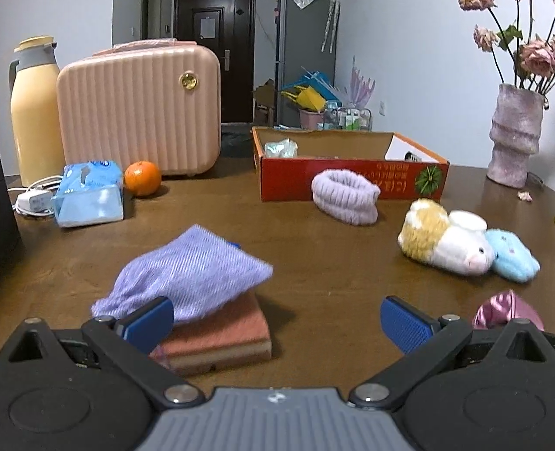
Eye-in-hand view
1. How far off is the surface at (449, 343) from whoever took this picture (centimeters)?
The depth is 7.8 centimeters.
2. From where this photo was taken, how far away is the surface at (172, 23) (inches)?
It's roughly 150.6 inches from the lens.
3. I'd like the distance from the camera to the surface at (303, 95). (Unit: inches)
Roughly 103.7 inches from the viewpoint.
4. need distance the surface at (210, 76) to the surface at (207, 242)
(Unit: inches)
Around 14.0 inches.
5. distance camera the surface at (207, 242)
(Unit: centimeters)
It's roughly 25.2 centimeters from the lens.
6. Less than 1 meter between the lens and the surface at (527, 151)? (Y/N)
Y
